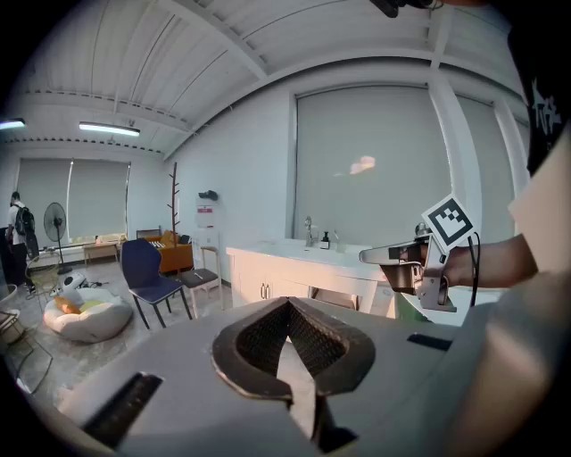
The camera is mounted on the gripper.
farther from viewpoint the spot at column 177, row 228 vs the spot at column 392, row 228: The spot at column 177, row 228
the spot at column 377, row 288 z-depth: 1.0 meters
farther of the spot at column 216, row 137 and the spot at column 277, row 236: The spot at column 216, row 137
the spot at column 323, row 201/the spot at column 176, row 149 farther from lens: The spot at column 176, row 149
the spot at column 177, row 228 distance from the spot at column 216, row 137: 2.3 meters
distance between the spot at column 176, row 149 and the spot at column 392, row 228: 5.0 meters
